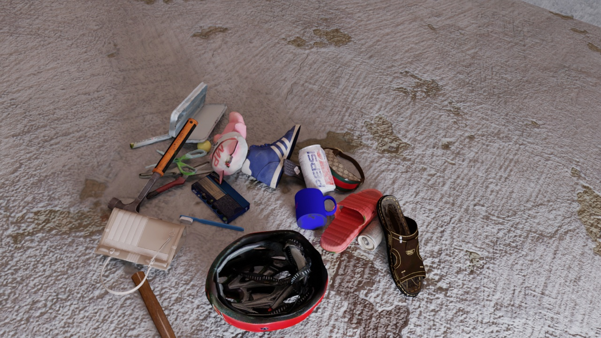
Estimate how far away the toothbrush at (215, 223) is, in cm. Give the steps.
Edges: (179, 218), (244, 229)
True size parallel to the image plane ≈ 16.7 cm
Size in the image = √((244 − 179)² + (229 − 218)²) = 66 px
Focal length ≈ 430 px
Depth = focal length × true size ÷ size in the image = 430 × 16.7 ÷ 66 = 108.8 cm
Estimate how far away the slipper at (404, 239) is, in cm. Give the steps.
Edges: (391, 195), (413, 296)
True size parallel to the image plane ≈ 26.7 cm
Size in the image = √((413 − 391)² + (296 − 195)²) = 103 px
Depth = focal length × true size ÷ size in the image = 430 × 26.7 ÷ 103 = 111.5 cm
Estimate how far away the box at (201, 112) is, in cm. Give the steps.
Edges: (186, 142), (224, 104)
True size parallel to the image plane ≈ 16.1 cm
Size in the image = √((224 − 186)² + (142 − 104)²) = 54 px
Depth = focal length × true size ÷ size in the image = 430 × 16.1 ÷ 54 = 128.2 cm
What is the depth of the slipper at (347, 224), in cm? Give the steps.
Edges: (376, 189), (322, 248)
True size parallel to the image plane ≈ 21.6 cm
Size in the image = √((376 − 322)² + (248 − 189)²) = 80 px
Depth = focal length × true size ÷ size in the image = 430 × 21.6 ÷ 80 = 116.1 cm
